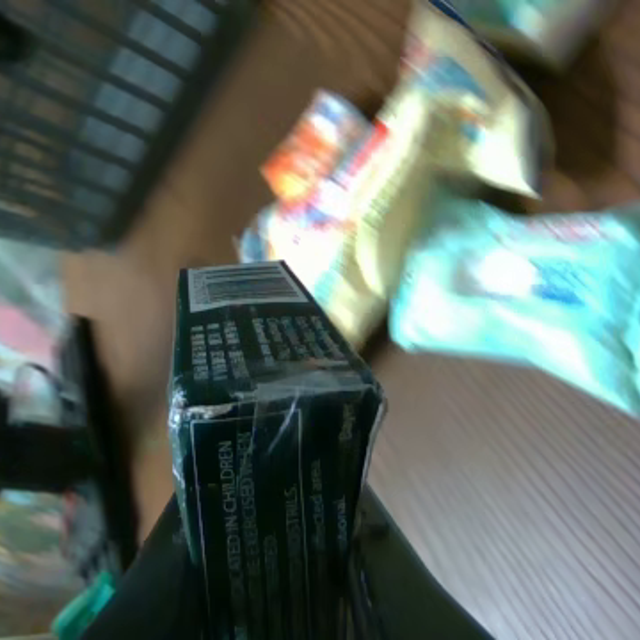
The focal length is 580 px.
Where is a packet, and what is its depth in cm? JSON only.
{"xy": [532, 292], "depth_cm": 22.2}
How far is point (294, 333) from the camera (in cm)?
7.9
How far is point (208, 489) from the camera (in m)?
0.06
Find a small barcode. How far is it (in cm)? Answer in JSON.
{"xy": [255, 283], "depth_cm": 10.3}
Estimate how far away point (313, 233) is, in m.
0.29
